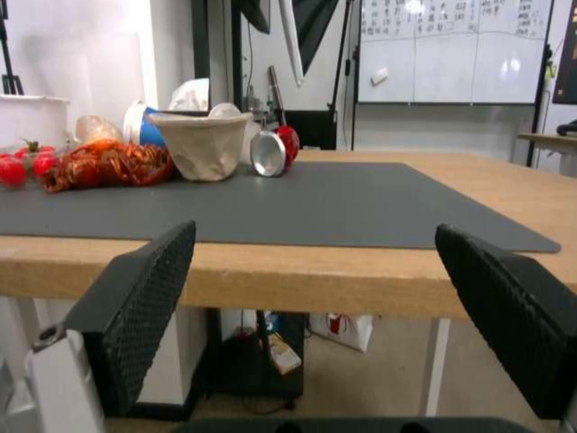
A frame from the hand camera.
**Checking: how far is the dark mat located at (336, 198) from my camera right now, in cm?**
Around 34.1 cm.

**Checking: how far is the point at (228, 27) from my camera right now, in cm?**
Around 135.9 cm.

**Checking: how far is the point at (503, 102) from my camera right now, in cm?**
Around 244.2 cm.

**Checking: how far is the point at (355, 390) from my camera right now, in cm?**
Around 122.0 cm.

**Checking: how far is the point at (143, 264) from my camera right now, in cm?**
Around 8.2 cm.

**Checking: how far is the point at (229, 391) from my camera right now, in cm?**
Around 111.5 cm.

